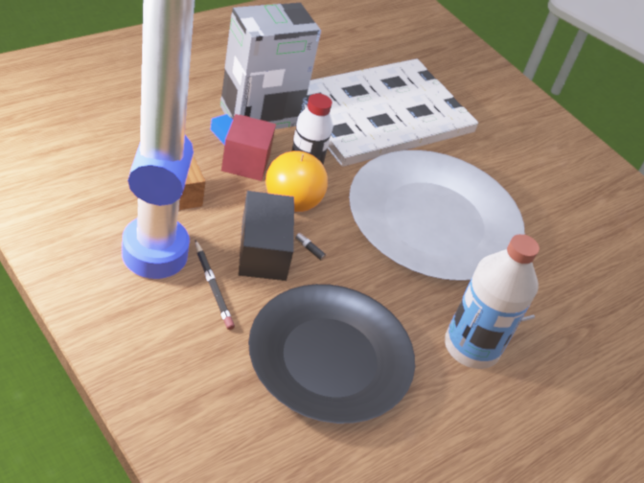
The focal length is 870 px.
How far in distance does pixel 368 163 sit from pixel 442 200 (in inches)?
4.38

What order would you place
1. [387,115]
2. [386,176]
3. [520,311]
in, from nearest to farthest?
1. [520,311]
2. [386,176]
3. [387,115]

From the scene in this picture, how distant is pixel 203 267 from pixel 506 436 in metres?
0.387

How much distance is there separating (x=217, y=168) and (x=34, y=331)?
0.790 meters

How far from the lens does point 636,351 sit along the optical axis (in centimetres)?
104.8

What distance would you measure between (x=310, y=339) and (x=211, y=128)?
0.364 m

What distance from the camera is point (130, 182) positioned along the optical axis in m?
0.887

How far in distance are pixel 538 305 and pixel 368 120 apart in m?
0.360

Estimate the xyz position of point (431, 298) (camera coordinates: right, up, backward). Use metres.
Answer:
(0.132, -0.069, -1.045)

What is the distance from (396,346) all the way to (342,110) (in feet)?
1.337

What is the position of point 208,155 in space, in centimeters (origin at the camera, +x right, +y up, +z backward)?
(-14.9, 11.3, -114.4)

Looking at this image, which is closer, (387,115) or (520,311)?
(520,311)

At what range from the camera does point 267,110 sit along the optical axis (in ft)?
3.848

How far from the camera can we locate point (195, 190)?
3.452ft

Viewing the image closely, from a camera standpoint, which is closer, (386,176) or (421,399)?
(421,399)

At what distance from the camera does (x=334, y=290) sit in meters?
1.003

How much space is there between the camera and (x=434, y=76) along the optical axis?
1368 millimetres

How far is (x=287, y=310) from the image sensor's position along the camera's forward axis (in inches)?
38.43

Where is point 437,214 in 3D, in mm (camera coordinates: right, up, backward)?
(152, 36, -1144)

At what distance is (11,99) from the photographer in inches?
45.20

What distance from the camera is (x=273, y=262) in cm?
99.6

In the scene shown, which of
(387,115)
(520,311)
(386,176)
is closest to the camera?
(520,311)
